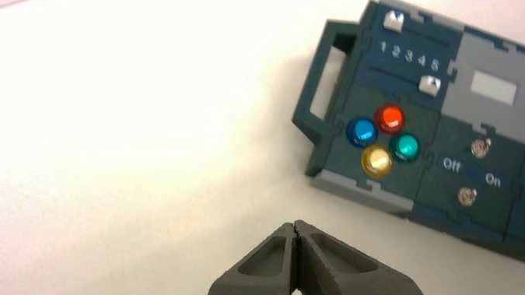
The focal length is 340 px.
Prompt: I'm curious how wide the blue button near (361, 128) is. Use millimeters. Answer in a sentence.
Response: Side to side, the width of the blue button near (361, 128) is about 30 mm.

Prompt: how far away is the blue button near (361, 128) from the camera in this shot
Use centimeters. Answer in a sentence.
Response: Seen from the camera, the blue button near (361, 128) lies at a depth of 33.8 cm.

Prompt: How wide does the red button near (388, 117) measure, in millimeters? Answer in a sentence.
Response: The breadth of the red button near (388, 117) is about 30 mm.

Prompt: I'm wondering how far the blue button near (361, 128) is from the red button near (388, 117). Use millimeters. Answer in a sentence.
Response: The distance of the red button near (388, 117) from the blue button near (361, 128) is about 32 mm.

